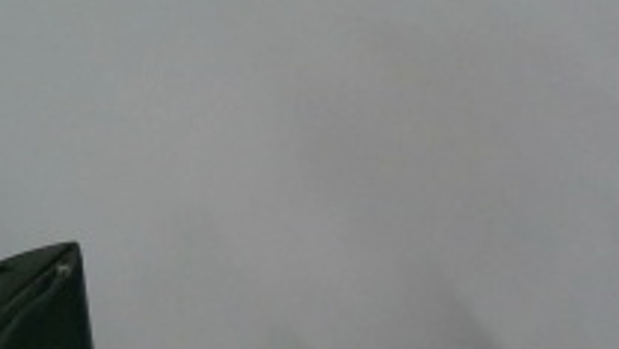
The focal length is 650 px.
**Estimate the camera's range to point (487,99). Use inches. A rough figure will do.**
That's 7 inches.

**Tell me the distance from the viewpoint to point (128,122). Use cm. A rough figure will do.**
Maybe 16 centimeters.

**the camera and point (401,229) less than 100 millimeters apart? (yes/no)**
No

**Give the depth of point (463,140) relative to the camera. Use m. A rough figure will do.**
It's 0.16 meters away.

